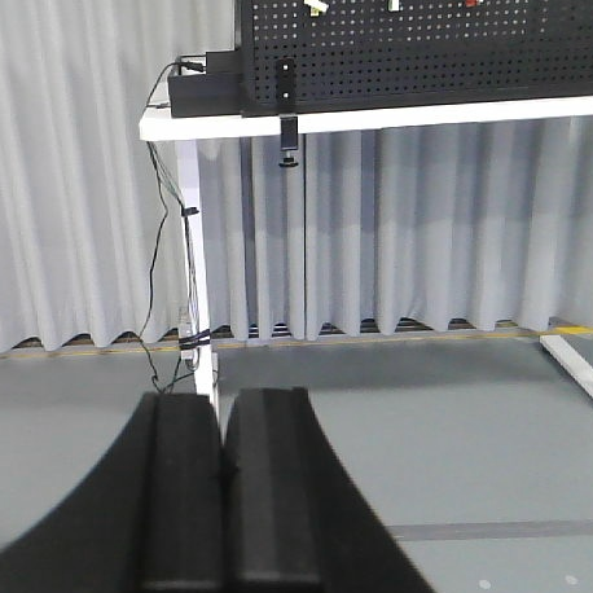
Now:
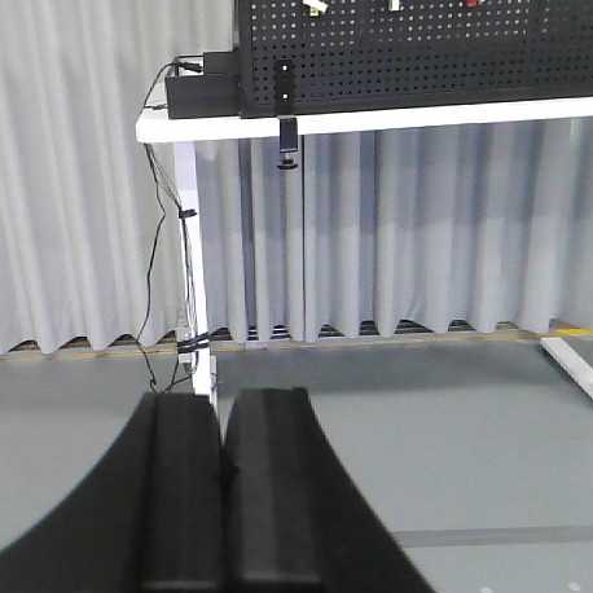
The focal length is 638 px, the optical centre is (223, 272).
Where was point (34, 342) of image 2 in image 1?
[37, 339]
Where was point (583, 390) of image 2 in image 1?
[582, 388]
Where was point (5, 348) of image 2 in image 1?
[9, 346]
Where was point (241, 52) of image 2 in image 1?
[243, 51]
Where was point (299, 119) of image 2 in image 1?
[300, 118]
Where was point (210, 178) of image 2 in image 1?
[212, 176]
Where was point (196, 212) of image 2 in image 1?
[198, 211]
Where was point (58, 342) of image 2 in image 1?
[61, 339]
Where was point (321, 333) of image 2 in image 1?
[322, 331]
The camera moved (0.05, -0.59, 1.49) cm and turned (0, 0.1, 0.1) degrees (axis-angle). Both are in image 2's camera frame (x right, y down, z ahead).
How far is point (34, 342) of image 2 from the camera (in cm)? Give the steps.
Match in image 1: (37, 339)
Lens distortion: small
With the camera's turn undone = (37, 339) rotated by (0, -0.1, -0.1) degrees = (36, 339)
Disparity in y = 339 - 342 = -3 px, too small to triangulate
Depth: about 208.8 cm
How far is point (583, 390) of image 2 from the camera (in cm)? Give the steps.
Match in image 1: (582, 388)
Lens distortion: small
With the camera's turn undone = (582, 388) rotated by (0, -0.1, -0.1) degrees = (581, 387)
Disparity in y = 387 - 390 = -3 px, too small to triangulate
Depth: about 173.4 cm
